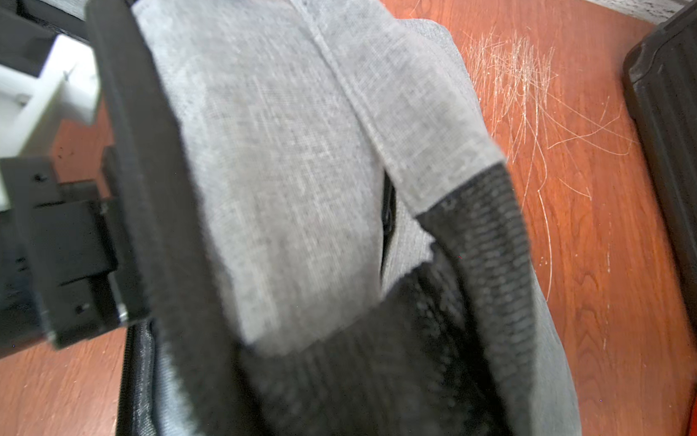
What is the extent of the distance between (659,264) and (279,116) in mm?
440

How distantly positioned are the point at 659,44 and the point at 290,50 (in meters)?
0.469

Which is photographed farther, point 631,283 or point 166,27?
point 631,283

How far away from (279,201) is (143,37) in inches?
2.12

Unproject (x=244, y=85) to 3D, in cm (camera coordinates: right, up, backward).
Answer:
(-2.6, 3.1, -7.2)

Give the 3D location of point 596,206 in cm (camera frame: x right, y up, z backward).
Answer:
(28.4, 1.2, -31.3)

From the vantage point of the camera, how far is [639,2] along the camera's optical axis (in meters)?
0.394

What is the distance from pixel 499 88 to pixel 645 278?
25.6cm

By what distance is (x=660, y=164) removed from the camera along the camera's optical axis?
31.2 cm

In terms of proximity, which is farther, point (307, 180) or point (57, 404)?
point (57, 404)

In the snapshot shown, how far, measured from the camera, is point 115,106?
6.7 centimetres

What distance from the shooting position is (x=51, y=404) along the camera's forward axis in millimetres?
202

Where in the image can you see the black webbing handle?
[477,273]

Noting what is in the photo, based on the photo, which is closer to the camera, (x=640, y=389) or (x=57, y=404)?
(x=57, y=404)

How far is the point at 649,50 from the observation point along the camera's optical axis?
325 mm

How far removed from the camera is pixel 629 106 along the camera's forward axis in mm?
358

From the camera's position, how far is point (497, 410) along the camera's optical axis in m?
0.055

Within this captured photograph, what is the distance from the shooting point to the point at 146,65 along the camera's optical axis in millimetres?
71
